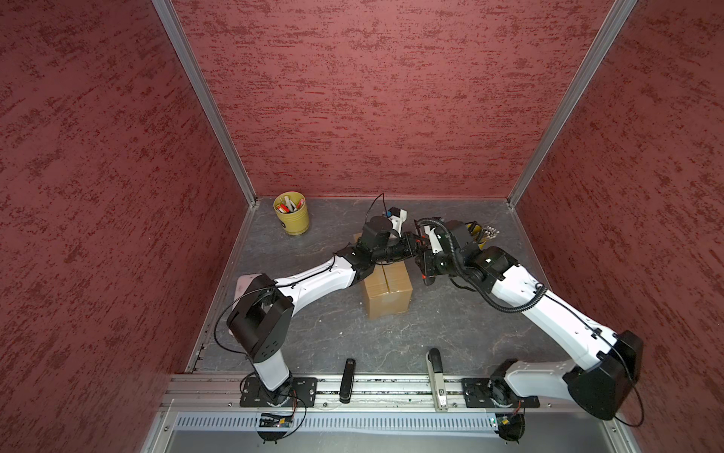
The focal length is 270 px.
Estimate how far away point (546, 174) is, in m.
1.05
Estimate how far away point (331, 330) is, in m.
0.87
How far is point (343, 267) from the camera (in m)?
0.60
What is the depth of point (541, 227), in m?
1.07
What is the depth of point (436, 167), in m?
1.13
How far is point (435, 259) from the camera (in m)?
0.68
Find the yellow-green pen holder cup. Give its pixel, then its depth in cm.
(295, 221), 100.2 cm
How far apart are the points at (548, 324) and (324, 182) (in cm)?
96.0
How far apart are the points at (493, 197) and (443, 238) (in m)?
0.81
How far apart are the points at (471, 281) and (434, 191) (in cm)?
77.2
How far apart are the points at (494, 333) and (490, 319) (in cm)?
4.4
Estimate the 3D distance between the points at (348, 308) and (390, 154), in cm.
60.0
